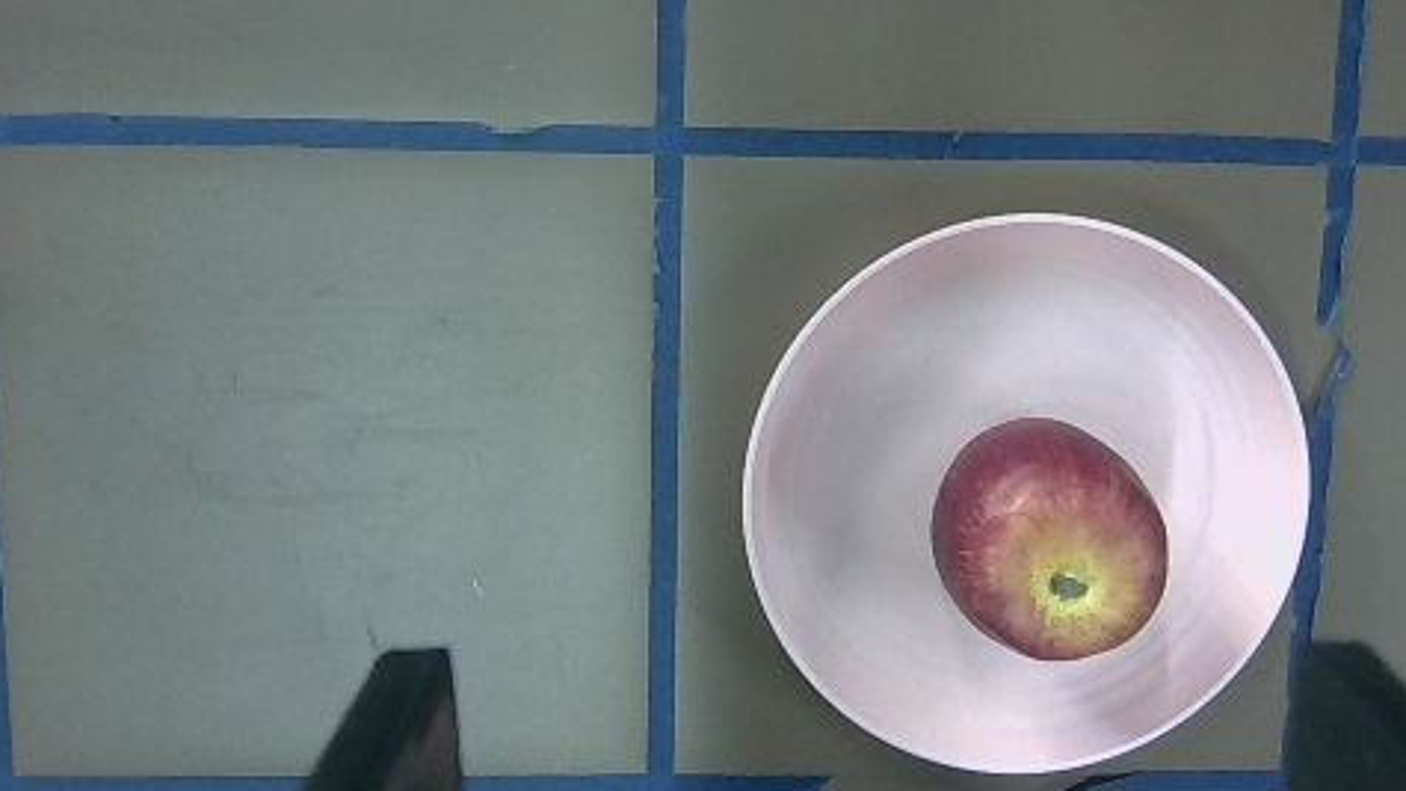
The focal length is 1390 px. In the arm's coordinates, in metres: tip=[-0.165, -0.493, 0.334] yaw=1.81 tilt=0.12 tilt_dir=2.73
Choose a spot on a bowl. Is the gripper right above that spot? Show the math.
Bowl: at (987, 321)
Where the gripper would land: (759, 348)
Error right in the picture ≈ 0.079 m
Error up in the picture ≈ 0.009 m
Picture right, in the arm's axes = (cos(yaw), sin(yaw)) = (cos(1.81), sin(1.81)) = (-0.237, 0.972)
Picture up, in the arm's axes = (-sin(yaw), cos(yaw)) = (-0.972, -0.237)
Move = error right × picture right + error up × picture up = 0.079 × (-0.237, 0.972) + 0.009 × (-0.972, -0.237) = (-0.027, 0.075) m
Target = tip + move = (-0.165, -0.493) + (-0.027, 0.075) = (-0.192, -0.418) m
Length of the move = √((-0.027)² + 0.075²) = 0.080 m
Lined up (within 0.02 m)? 0.080 ≥ 0.02, so no
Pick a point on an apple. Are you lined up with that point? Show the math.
Apple: at (1046, 525)
Where the gripper would land: (759, 348)
Error right in the picture ≈ 0.084 m
Error up in the picture ≈ -0.047 m
Picture right, in the arm's axes = (cos(yaw), sin(yaw)) = (cos(1.81), sin(1.81)) = (-0.237, 0.972)
Picture up, in the arm's axes = (-sin(yaw), cos(yaw)) = (-0.972, -0.237)
Move = error right × picture right + error up × picture up = 0.084 × (-0.237, 0.972) + (-0.047) × (-0.972, -0.237) = (0.026, 0.093) m
Target = tip + move = (-0.165, -0.493) + (0.026, 0.093) = (-0.139, -0.400) m
Length of the move = √(0.026² + 0.093²) = 0.097 m
Lined up (within 0.02 m)? 0.097 ≥ 0.02, so no
